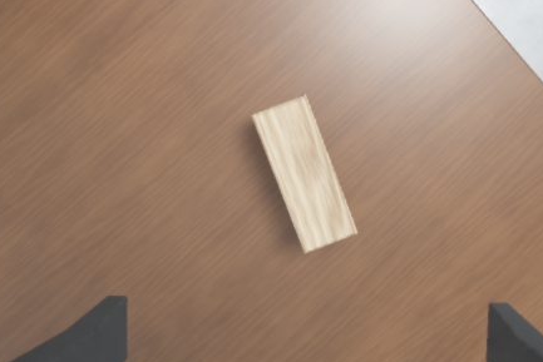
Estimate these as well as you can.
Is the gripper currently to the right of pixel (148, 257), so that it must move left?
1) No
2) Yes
2)
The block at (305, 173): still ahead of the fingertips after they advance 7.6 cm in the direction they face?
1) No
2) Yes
2)
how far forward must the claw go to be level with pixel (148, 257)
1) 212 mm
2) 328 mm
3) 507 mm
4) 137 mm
1)
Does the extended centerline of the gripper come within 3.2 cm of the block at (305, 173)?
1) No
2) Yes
2)
